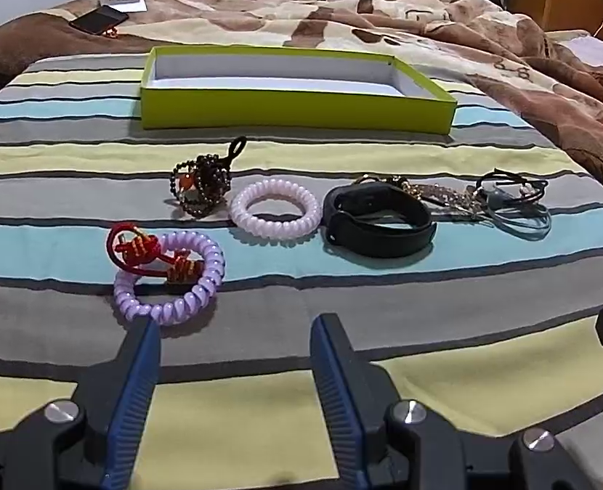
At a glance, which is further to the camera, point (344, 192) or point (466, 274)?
point (344, 192)

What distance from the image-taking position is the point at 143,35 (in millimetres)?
840

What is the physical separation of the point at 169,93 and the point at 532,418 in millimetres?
315

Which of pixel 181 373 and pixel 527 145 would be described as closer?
pixel 181 373

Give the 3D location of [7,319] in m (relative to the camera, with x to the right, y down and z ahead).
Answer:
(-0.125, 0.035, 0.162)

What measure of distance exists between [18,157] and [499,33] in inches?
56.03

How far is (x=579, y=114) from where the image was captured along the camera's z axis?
2.508 feet

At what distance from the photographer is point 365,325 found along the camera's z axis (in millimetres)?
194

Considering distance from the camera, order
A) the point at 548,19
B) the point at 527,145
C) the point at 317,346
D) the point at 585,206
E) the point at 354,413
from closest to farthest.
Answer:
the point at 354,413
the point at 317,346
the point at 585,206
the point at 527,145
the point at 548,19

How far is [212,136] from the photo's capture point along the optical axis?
0.329 m

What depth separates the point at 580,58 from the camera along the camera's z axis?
1.301 meters

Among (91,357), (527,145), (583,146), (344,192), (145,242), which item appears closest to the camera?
(91,357)

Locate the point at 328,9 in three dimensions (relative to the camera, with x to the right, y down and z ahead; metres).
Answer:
(0.101, -0.695, 1.198)

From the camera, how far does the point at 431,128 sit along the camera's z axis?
38.9cm

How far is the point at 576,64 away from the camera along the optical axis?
113.4cm

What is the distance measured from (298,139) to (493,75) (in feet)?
2.469

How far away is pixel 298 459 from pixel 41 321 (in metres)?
0.119

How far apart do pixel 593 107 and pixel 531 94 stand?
20.7 centimetres

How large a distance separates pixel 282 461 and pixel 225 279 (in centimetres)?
9.5

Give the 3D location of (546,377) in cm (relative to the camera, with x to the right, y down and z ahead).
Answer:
(11.3, 6.1, 17.5)

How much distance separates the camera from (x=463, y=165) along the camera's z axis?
343mm

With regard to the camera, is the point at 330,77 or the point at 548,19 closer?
the point at 330,77

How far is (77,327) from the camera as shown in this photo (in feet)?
0.553
